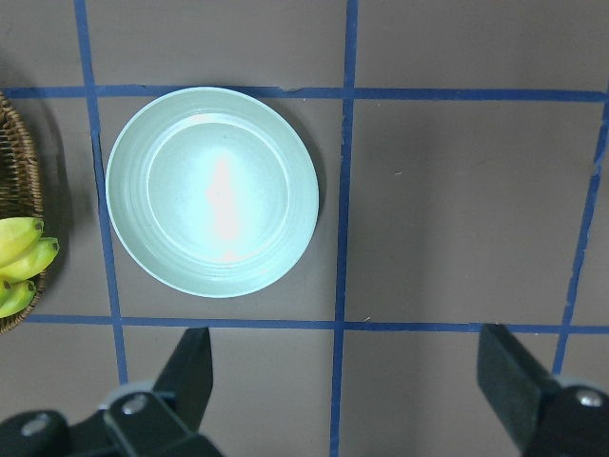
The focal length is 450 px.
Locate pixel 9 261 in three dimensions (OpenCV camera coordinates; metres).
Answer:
(-0.252, 0.028, 0.368)

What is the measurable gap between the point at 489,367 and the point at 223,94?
32.6cm

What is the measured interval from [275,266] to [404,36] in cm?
24.2

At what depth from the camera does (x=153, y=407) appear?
3.86 inches

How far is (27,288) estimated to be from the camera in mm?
409

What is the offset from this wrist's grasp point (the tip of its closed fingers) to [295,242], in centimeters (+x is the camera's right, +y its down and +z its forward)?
(-2.8, -2.4, 27.2)

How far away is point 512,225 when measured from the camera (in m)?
0.44

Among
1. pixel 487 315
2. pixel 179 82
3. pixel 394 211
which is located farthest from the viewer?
pixel 487 315

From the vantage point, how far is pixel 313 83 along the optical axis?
15.94 inches

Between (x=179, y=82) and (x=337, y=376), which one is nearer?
(x=179, y=82)

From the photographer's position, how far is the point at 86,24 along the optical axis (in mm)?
394

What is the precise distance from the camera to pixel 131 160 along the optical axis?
1.351 feet

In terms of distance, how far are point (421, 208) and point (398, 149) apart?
0.06m

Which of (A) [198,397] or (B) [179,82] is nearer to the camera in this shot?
(A) [198,397]

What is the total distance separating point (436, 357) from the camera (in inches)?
19.10

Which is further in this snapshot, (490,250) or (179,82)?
(490,250)

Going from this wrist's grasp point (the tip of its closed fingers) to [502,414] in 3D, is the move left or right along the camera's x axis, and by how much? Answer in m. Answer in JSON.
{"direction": "right", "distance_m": 0.043}

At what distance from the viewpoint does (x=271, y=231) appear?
43.9 cm

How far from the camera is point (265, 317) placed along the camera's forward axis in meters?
0.47

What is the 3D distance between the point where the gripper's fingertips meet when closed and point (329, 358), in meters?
0.34

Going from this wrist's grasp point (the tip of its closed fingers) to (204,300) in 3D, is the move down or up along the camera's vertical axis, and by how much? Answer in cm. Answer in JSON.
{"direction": "down", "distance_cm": 3.9}

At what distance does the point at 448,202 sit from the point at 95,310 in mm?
384

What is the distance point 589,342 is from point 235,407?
39.5cm

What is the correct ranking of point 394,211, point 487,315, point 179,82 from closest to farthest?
1. point 179,82
2. point 394,211
3. point 487,315

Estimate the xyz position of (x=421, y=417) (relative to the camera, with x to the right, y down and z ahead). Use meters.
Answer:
(0.124, 0.218, 0.509)

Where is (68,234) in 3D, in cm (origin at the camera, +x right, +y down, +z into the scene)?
(-24.8, 0.8, 45.1)

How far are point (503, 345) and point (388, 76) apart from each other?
1.060ft
